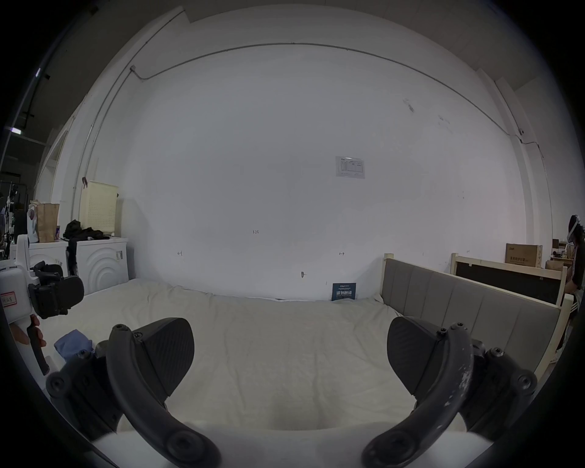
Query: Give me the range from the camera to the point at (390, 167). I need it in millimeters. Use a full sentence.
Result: Looking through the camera, the point at (390, 167) is about 1160mm away.
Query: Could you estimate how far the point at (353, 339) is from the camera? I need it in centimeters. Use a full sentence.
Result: From the viewpoint of this photo, the point at (353, 339) is 62.1cm away.
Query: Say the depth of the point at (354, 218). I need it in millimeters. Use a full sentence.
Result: The distance between the lens and the point at (354, 218) is 1173mm.
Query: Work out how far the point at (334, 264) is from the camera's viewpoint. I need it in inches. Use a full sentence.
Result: From where the picture was taken, the point at (334, 264) is about 46.3in away.
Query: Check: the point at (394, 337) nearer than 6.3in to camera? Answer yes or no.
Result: Yes.
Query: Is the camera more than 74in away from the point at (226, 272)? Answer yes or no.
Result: No.
